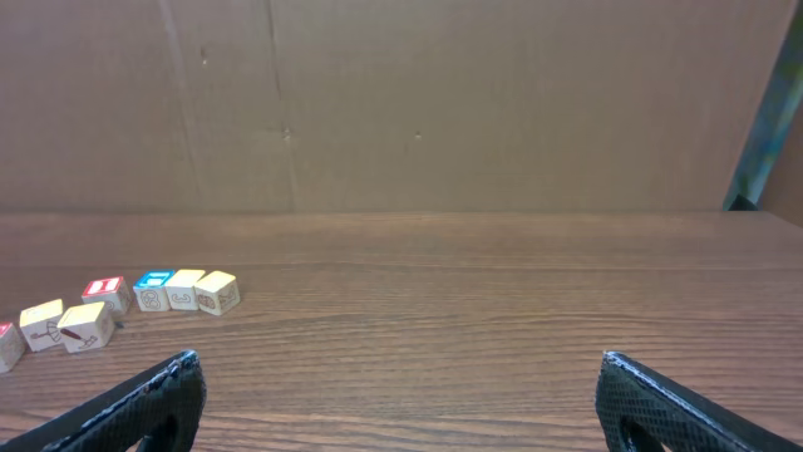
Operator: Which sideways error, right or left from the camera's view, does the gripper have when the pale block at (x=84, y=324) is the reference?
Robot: Right
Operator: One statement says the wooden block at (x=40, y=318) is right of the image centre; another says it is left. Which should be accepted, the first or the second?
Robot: The second
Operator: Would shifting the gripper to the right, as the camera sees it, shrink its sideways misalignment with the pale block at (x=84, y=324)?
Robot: No
